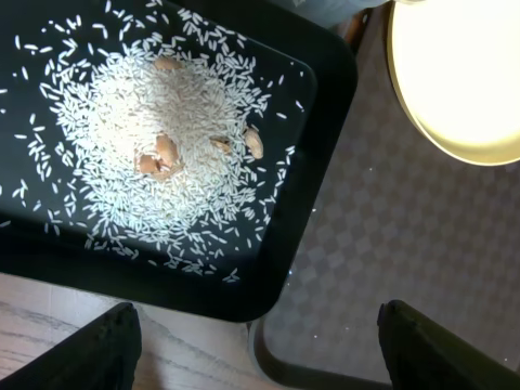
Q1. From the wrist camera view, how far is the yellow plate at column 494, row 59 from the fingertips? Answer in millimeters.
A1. 297mm

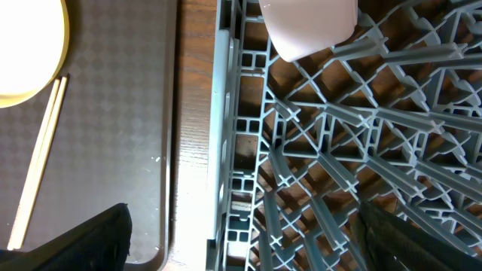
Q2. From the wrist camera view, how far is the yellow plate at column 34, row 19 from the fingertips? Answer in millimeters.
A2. 307mm

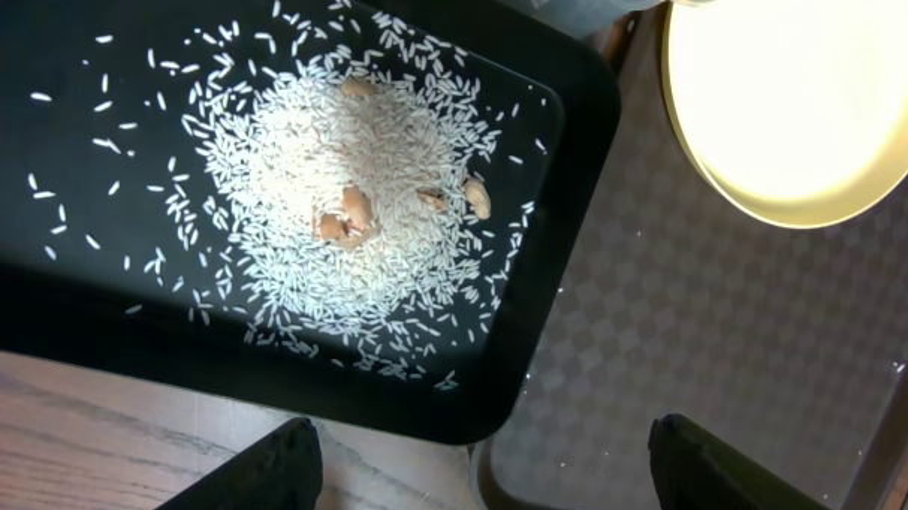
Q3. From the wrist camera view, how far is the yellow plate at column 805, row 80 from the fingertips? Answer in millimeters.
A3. 295mm

